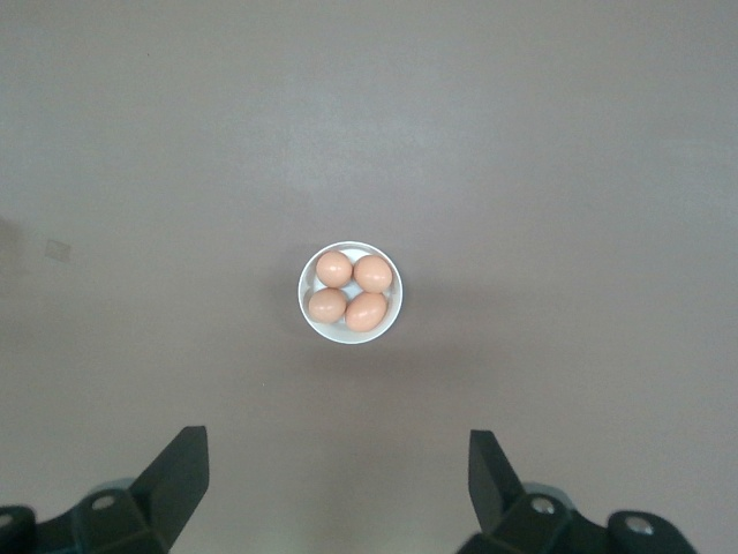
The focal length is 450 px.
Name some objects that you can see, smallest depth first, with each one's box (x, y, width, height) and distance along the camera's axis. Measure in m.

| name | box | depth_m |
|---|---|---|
| brown egg | [316, 250, 37, 37] | 0.500 |
| brown egg | [353, 255, 39, 38] | 0.504 |
| brown egg | [308, 289, 39, 34] | 0.507 |
| brown egg | [346, 292, 41, 40] | 0.513 |
| white bowl | [298, 241, 104, 103] | 0.526 |

